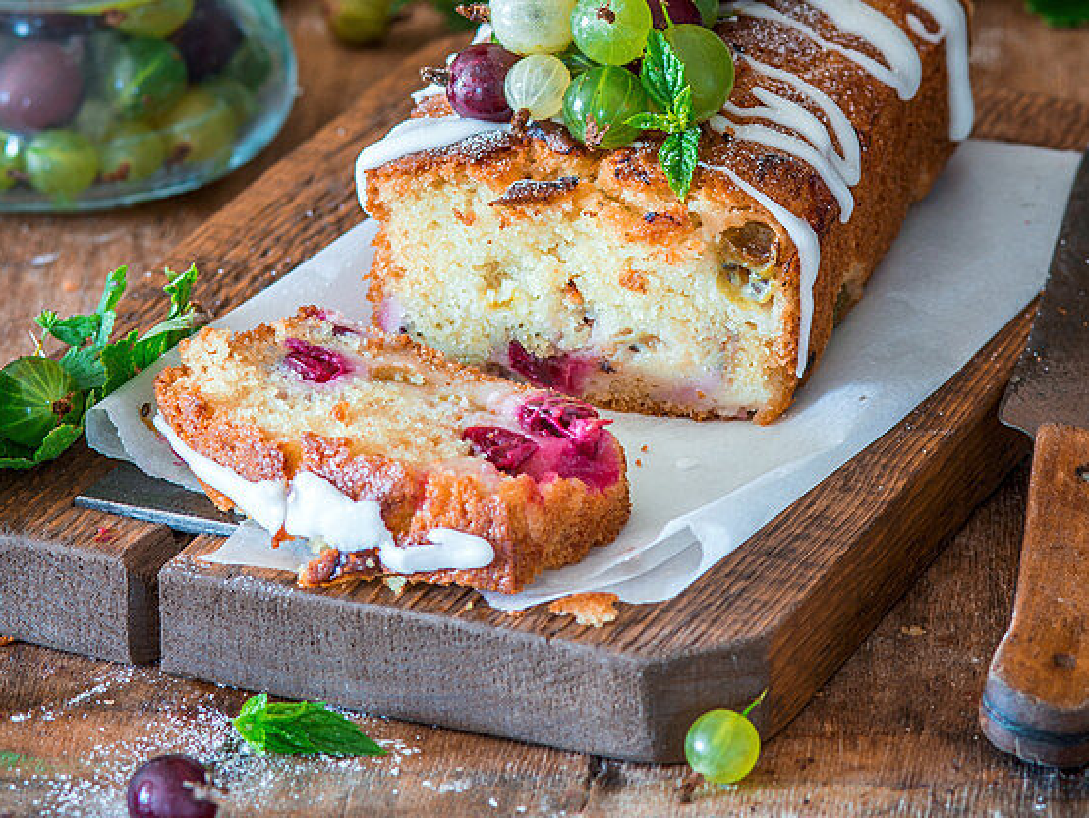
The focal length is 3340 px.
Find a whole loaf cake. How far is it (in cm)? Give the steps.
Location: (738, 221)
Endpoints: (413, 339), (968, 40)
Span in the image = √((968 − 413)² + (339 − 40)²) = 630 px
True span ≈ 17.4 cm
Depth = focal length × true span ÷ span in the image = 3340 × 17.4 ÷ 630 = 92.2 cm
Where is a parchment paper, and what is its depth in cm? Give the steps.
Location: (738, 461)
Endpoints: (107, 453), (1032, 297)
Span in the image = √((1032 − 107)² + (453 − 297)²) = 938 px
True span ≈ 25.9 cm
Depth = focal length × true span ÷ span in the image = 3340 × 25.9 ÷ 938 = 92.2 cm
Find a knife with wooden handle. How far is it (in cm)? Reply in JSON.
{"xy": [1080, 455], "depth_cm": 86.4}
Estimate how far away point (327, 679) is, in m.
0.825
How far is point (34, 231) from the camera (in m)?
1.044
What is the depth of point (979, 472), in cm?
90.5
